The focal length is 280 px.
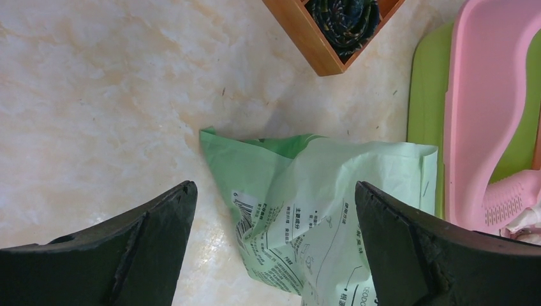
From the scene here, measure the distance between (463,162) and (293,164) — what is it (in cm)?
26.3

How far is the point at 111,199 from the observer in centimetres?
27.2

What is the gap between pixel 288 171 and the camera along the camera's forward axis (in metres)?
0.261

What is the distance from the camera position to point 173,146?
0.292m

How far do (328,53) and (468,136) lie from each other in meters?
0.221

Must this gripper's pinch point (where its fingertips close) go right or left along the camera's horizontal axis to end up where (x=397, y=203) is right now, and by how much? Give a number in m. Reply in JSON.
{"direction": "right", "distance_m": 0.050}

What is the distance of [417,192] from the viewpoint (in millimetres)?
200

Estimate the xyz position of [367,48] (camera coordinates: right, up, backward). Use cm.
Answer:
(13.3, 15.0, -39.5)

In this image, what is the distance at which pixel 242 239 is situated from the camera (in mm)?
283

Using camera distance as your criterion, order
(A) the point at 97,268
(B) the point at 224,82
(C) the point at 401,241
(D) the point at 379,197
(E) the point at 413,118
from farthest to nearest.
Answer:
1. (E) the point at 413,118
2. (B) the point at 224,82
3. (D) the point at 379,197
4. (C) the point at 401,241
5. (A) the point at 97,268

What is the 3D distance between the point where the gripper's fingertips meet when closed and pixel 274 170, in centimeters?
13.0

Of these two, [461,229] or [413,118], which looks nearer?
[461,229]

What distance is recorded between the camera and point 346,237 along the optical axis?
0.223 meters

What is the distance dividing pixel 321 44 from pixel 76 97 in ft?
0.819

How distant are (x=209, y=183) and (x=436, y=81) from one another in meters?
0.340

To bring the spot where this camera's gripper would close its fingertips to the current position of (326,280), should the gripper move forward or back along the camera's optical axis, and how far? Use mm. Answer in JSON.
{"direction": "forward", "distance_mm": 76}

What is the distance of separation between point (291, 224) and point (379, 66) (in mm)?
293

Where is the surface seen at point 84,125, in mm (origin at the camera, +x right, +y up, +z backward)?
(-177, 25, -253)

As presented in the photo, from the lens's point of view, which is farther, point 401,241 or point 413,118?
point 413,118

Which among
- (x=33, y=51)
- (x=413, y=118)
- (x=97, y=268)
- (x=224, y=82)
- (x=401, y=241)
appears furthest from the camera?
(x=413, y=118)

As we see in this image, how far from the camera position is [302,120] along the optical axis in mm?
361

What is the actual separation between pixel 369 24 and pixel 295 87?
113 millimetres

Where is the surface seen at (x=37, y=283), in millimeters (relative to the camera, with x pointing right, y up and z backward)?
(-46, -25, -53)

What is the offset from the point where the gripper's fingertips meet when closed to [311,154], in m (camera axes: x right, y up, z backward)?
(0.032, 0.018, -0.094)

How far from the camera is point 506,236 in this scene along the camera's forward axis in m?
0.661

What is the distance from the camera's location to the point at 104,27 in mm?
249

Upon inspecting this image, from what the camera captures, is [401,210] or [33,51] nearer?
[401,210]
